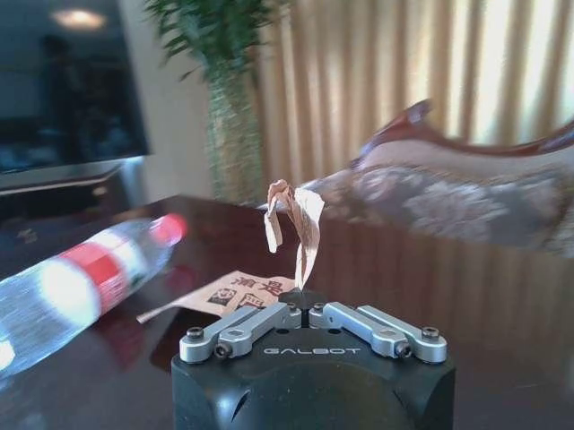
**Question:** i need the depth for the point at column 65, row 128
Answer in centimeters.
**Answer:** 200.6cm

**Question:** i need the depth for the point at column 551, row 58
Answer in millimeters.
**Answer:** 1566mm

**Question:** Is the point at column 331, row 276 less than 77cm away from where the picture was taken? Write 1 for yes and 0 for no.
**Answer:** 1

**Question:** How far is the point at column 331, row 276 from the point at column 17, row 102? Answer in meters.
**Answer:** 2.235m

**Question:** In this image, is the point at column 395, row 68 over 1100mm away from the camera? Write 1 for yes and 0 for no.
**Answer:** 1

